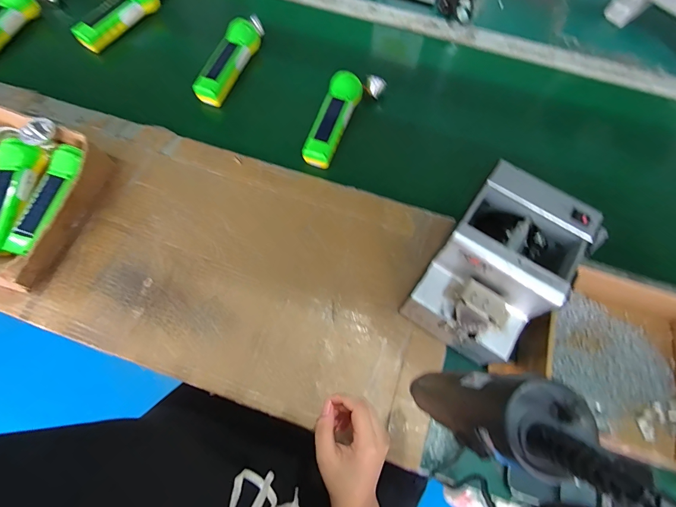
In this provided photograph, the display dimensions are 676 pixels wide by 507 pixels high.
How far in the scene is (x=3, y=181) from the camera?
474 mm

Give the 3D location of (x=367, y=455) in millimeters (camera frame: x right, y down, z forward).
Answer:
(29, 194, 334)

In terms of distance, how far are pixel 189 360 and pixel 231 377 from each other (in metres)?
0.06

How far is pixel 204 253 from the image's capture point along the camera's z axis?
0.50 metres

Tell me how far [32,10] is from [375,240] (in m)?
0.78

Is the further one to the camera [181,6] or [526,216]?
[181,6]

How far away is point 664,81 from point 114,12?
1.03 m

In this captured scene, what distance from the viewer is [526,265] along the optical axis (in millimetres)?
348

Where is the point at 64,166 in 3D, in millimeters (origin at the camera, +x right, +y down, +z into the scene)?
(-381, -121, 484)

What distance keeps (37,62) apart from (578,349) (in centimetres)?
103.4

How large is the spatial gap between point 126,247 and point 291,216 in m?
0.24

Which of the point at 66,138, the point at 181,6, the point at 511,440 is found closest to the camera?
the point at 511,440

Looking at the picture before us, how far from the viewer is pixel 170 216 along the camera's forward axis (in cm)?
51.7

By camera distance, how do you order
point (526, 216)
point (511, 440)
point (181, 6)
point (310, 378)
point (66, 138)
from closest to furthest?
point (511, 440)
point (526, 216)
point (310, 378)
point (66, 138)
point (181, 6)

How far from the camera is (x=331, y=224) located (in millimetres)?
518

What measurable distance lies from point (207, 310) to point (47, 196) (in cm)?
27.1

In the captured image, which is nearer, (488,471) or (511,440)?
(511,440)

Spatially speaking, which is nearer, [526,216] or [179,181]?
[526,216]

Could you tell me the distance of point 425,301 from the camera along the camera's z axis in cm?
40.0

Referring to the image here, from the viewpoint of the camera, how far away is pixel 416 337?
0.46 m

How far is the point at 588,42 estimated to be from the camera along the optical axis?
725 millimetres

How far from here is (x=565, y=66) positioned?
66.0cm

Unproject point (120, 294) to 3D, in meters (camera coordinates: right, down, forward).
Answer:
(-0.295, 0.056, 0.472)
